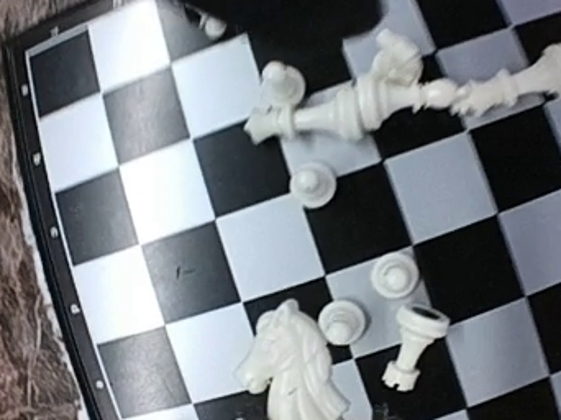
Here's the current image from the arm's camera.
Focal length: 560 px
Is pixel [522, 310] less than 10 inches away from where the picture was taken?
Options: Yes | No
Yes
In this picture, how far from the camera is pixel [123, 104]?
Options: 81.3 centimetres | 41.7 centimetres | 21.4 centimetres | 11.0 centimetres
21.4 centimetres
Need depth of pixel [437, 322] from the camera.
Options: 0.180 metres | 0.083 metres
0.180 metres
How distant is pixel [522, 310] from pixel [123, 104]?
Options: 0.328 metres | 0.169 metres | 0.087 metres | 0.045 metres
0.169 metres
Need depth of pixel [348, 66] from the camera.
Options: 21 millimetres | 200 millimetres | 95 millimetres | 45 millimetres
200 millimetres
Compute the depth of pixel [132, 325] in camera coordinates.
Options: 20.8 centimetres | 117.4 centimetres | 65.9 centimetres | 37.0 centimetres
20.8 centimetres
